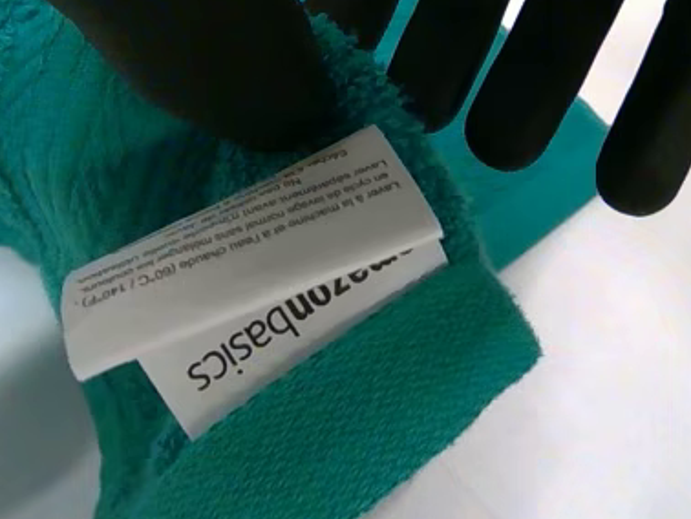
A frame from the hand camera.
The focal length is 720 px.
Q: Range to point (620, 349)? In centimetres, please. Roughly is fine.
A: Somewhere near 24 centimetres.
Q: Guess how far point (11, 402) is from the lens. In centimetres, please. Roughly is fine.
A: It's roughly 16 centimetres from the lens.
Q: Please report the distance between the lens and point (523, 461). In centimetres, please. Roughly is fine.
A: Approximately 20 centimetres.
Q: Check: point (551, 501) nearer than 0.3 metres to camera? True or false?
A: true
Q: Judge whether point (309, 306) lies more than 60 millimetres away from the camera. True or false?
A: true
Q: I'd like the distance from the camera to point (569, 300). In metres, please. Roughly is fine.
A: Approximately 0.24 metres.
